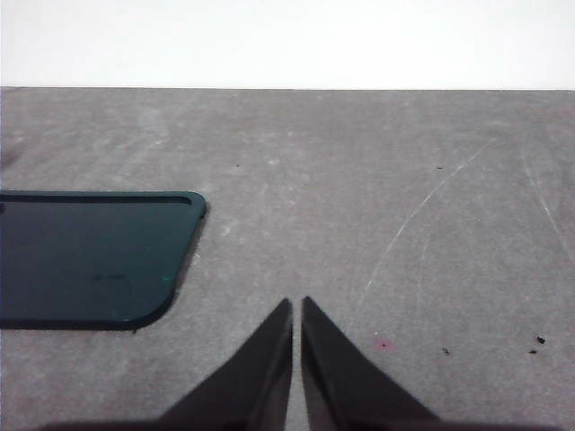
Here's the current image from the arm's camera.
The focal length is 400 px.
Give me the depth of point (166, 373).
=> About 23.6 cm
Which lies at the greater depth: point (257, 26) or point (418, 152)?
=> Point (257, 26)
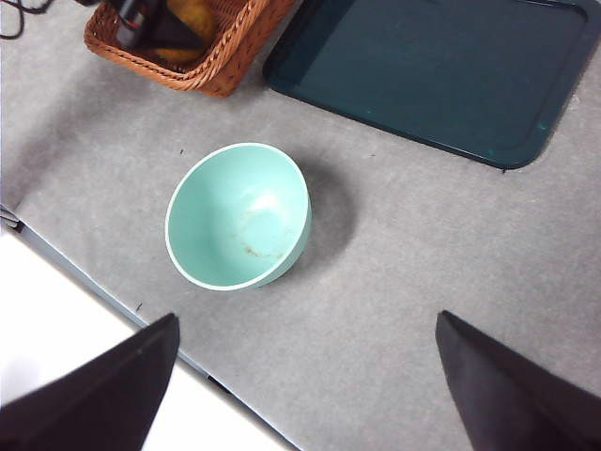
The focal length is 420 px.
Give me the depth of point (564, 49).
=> About 33.8 cm
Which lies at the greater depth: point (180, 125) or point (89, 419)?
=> Point (180, 125)
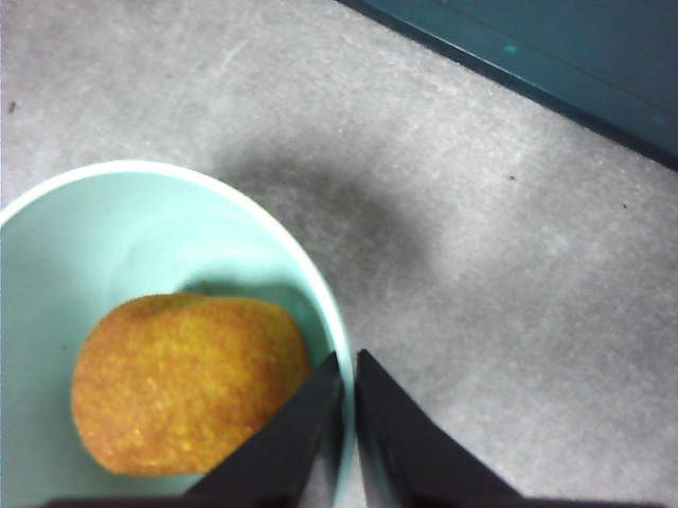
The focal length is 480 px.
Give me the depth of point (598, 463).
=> About 14.6 cm
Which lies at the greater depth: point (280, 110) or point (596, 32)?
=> Point (280, 110)
